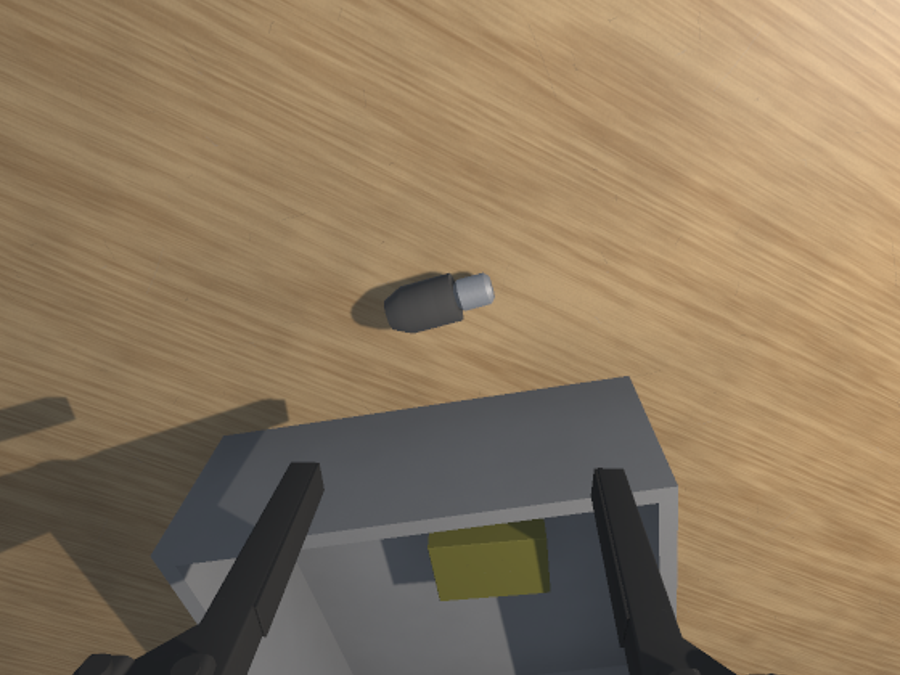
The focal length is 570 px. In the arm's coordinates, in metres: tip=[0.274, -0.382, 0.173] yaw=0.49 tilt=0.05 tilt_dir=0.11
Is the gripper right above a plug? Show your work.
Plug: at (436, 301)
Going straight down, the gripper lands at: (462, 312)
Gap right in the picture ≈ -0.009 m
Gap up in the picture ≈ 0.013 m
Picture right, in the arm's axes = (cos(yaw), sin(yaw)) = (cos(0.49), sin(0.49)) = (0.882, 0.471)
Picture up, in the arm's axes = (-sin(yaw), cos(yaw)) = (-0.471, 0.882)
Move = gap right · picture right + gap up · picture up = -0.009 · (0.882, 0.471) + 0.013 · (-0.471, 0.882) = (-0.014, 0.007) m
Goal = tip + move = (0.274, -0.382) + (-0.014, 0.007) = (0.260, -0.375) m
Length of the move = √((-0.014)² + 0.007²) = 0.016 m
Lined up (within 0.02 m)? 0.016 < 0.02, so yes
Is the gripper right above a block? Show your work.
Block: at (490, 560)
Going straight down, the gripper lands at: (462, 312)
Gap right in the picture ≈ 0.011 m
Gap up in the picture ≈ -0.113 m
Picture right, in the arm's axes = (cos(yaw), sin(yaw)) = (cos(0.49), sin(0.49)) = (0.882, 0.471)
Picture up, in the arm's axes = (-sin(yaw), cos(yaw)) = (-0.471, 0.882)
Move = gap right · picture right + gap up · picture up = 0.011 · (0.882, 0.471) + (-0.113) · (-0.471, 0.882) = (0.063, -0.094) m
Goal = tip + move = (0.274, -0.382) + (0.063, -0.094) = (0.337, -0.476) m
Length of the move = √(0.063² + (-0.094)²) = 0.113 m
Lined up (within 0.02 m)? 0.113 ≥ 0.02, so no
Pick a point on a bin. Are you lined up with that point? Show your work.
Bin: at (378, 603)
Going straight down, the gripper lands at: (462, 312)
Gap right in the picture ≈ -0.050 m
Gap up in the picture ≈ -0.177 m
Picture right, in the arm's axes = (cos(yaw), sin(yaw)) = (cos(0.49), sin(0.49)) = (0.882, 0.471)
Picture up, in the arm's axes = (-sin(yaw), cos(yaw)) = (-0.471, 0.882)
Move = gap right · picture right + gap up · picture up = -0.050 · (0.882, 0.471) + (-0.177) · (-0.471, 0.882) = (0.039, -0.180) m
Goal = tip + move = (0.274, -0.382) + (0.039, -0.180) = (0.313, -0.562) m
Length of the move = √(0.039² + (-0.180)²) = 0.184 m
Lined up (within 0.02 m)? 0.184 ≥ 0.02, so no
